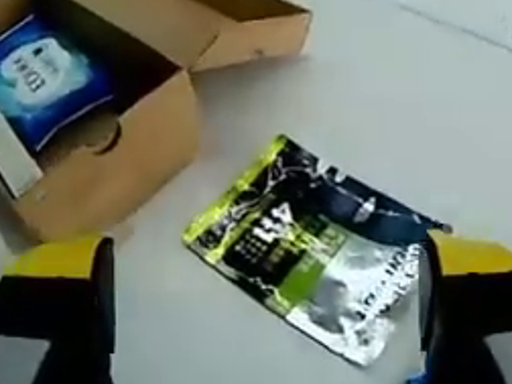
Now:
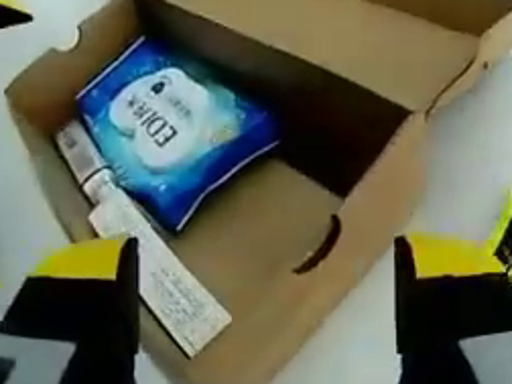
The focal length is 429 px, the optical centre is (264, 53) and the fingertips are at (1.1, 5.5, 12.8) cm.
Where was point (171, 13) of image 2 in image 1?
out of view
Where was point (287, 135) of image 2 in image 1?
[118, 91]
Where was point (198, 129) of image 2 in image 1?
[59, 81]
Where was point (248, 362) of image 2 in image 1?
[54, 221]
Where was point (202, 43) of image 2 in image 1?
[72, 21]
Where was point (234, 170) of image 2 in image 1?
[80, 112]
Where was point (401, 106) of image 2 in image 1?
[175, 64]
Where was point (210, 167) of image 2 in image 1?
[63, 107]
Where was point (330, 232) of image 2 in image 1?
[115, 133]
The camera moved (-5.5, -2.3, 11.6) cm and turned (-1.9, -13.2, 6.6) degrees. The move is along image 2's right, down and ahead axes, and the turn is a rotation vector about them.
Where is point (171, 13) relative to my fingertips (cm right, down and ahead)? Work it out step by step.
Match in image 1: out of view, so can't triangulate
Depth by eye ≈ 33.6 cm
Right of the camera = (x - centre x) × depth / focal length = (171 - 264) × 33.6 / 429 = -7.3 cm
Down from the camera = (y - centre y) × depth / focal length = (13 - 53) × 33.6 / 429 = -3.1 cm
From the fingertips = (right, down, depth) - fingertips = (-7.3, -3.1, 33.6) - (1.1, 5.5, 12.8) = (-8.4, -8.6, 20.8) cm
Between the fingers? no
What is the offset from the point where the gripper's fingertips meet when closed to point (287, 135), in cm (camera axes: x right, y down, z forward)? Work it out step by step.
Match in image 1: (118, 91)
Lens distortion: too large to triangulate
Depth by eye ≈ 29.5 cm
Right of the camera = (x - centre x) × depth / focal length = (287 - 264) × 29.5 / 429 = 1.6 cm
Down from the camera = (y - centre y) × depth / focal length = (135 - 53) × 29.5 / 429 = 5.6 cm
From the fingertips = (right, down, depth) - fingertips = (1.6, 5.6, 29.5) - (1.1, 5.5, 12.8) = (0.5, 0.1, 16.7) cm
Between the fingers? no
